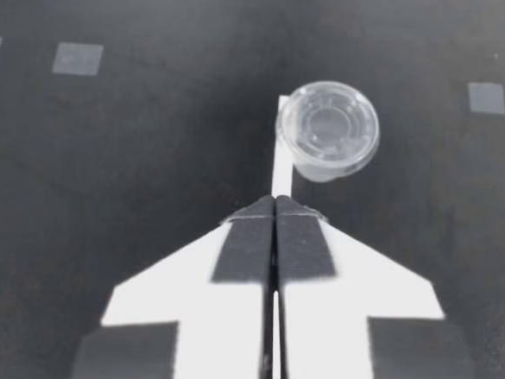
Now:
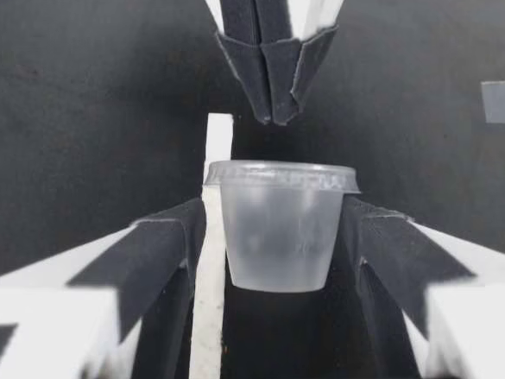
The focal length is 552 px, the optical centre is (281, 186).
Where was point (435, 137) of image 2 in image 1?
[435, 118]
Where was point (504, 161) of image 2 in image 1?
[481, 137]
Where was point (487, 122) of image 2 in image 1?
[471, 111]
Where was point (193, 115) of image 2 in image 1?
[271, 91]
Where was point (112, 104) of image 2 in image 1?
[217, 79]
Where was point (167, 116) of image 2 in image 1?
[254, 90]
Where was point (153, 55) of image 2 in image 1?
[245, 49]
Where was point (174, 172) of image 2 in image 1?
[258, 127]
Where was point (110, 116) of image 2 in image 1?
[216, 87]
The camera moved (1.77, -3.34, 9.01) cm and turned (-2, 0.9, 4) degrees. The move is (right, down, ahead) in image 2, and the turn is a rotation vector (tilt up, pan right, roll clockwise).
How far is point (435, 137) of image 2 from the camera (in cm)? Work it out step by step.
Same point in image 1: (435, 118)
Lens distortion: small
Corrected for the turn = (435, 118) rotated by (2, -0.9, -4) degrees = (421, 88)
Parallax in y = 88 - 137 = -49 px
Pixels from centre = 88 - 186 = -98 px
Depth = (focal length × move down - pixels from centre × move ahead) / parallax = (552 × (-3.34) - (-98) × 9.01) / (-49) = (-1843.68 - (-882.98)) / (-49) = -960.7 / (-49) = 19.6 cm
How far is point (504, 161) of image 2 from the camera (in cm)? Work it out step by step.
Same point in image 1: (481, 137)
Lens distortion: small
Corrected for the turn = (481, 137) rotated by (2, -0.9, -4) degrees = (467, 104)
Parallax in y = 104 - 161 = -57 px
Pixels from centre = 104 - 186 = -82 px
Depth = (focal length × move down - pixels from centre × move ahead) / parallax = (552 × (-3.34) - (-82) × 9.01) / (-57) = (-1843.68 - (-738.82)) / (-57) = -1104.86 / (-57) = 19.4 cm
